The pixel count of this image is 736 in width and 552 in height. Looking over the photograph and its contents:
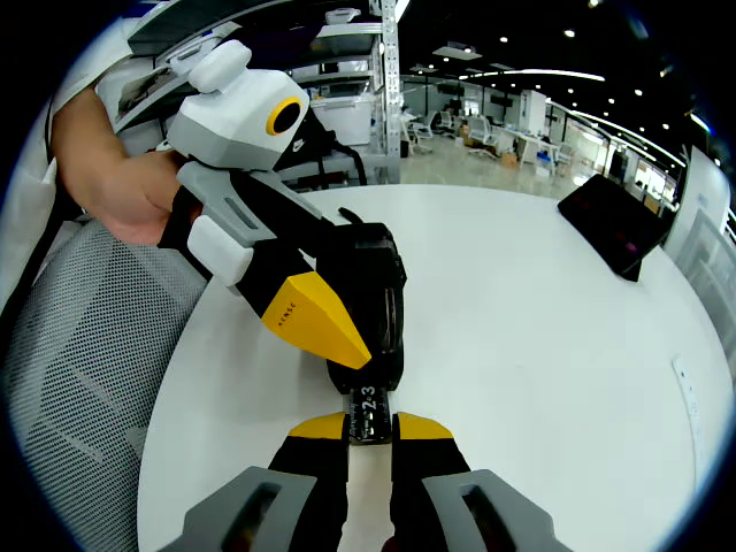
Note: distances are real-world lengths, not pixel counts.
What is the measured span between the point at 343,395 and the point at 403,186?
396 millimetres

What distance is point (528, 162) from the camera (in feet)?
10.229

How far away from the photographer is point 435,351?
0.180m

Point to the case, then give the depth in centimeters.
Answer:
(372, 311), 13.1 centimeters

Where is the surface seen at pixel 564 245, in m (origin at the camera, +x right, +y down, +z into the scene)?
(0.296, -0.071, 0.285)

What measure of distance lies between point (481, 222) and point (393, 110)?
66.8 centimetres

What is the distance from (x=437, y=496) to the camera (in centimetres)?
4.5

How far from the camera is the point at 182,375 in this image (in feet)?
0.529

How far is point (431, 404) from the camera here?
0.149 m

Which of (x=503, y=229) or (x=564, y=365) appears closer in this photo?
(x=564, y=365)

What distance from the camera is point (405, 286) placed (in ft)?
0.767

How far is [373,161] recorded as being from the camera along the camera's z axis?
0.898m

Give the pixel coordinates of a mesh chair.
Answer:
(86,369)

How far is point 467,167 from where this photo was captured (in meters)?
2.848

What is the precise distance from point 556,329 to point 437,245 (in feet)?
0.548

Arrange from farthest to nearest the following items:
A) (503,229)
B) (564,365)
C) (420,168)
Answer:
(420,168) → (503,229) → (564,365)

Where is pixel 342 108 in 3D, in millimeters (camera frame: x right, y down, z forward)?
(-133, -810, 850)

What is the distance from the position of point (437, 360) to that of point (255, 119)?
7.54 inches

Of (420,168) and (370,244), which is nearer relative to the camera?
(370,244)
